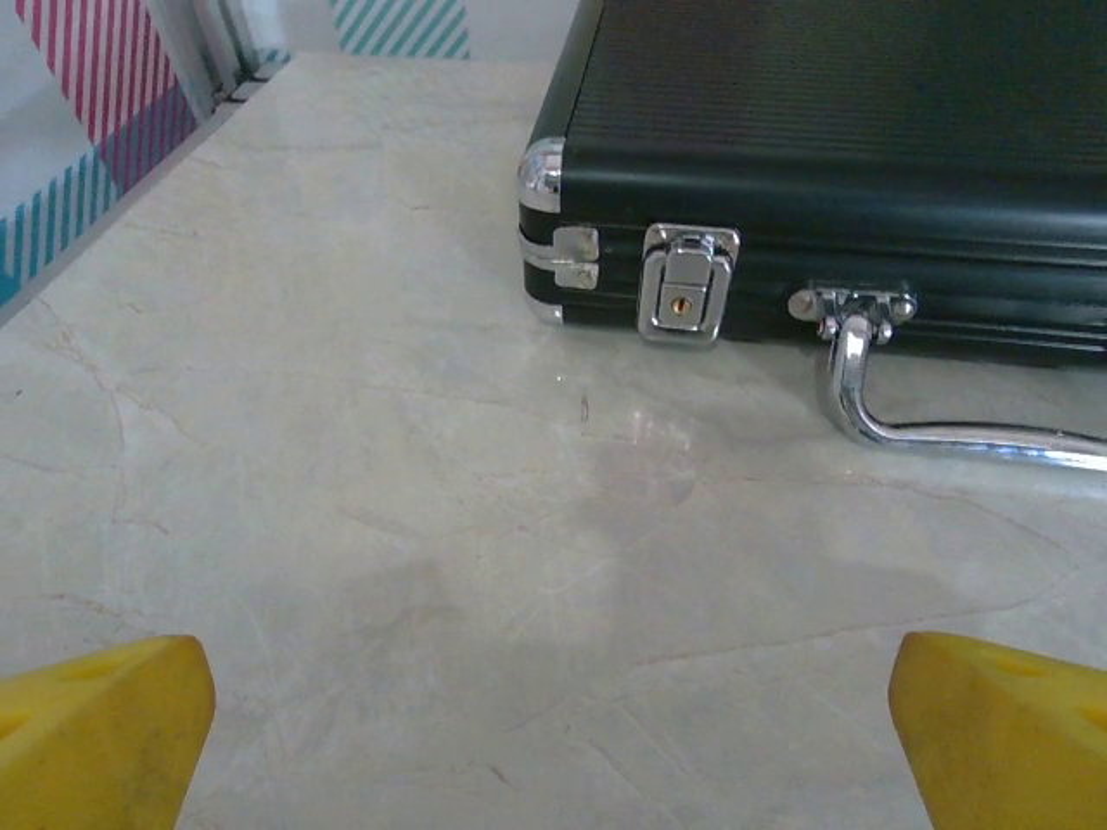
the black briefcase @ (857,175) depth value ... 7.1 inches
